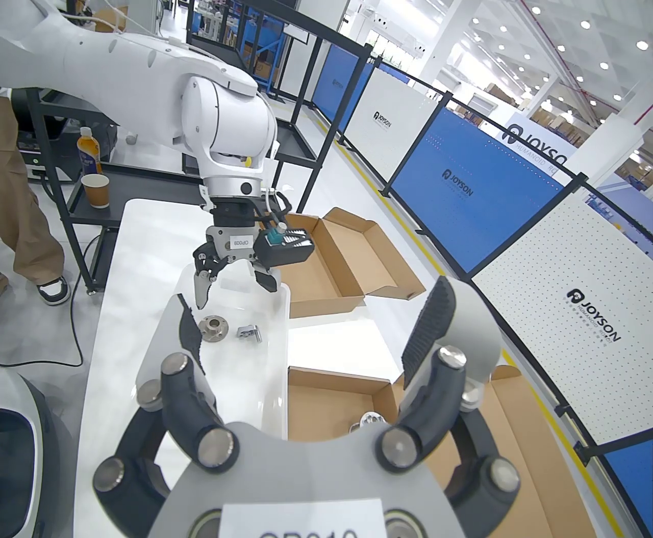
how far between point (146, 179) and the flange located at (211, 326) I'd say 775mm.
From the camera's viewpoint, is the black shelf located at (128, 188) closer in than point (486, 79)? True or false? True
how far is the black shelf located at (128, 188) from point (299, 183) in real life They're about 1308mm apart.
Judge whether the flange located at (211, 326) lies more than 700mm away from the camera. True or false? False
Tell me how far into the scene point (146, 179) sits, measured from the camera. It's roughly 889mm from the lens.
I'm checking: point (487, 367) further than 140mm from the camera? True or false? False
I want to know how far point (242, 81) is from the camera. It's roughly 264mm from the lens.
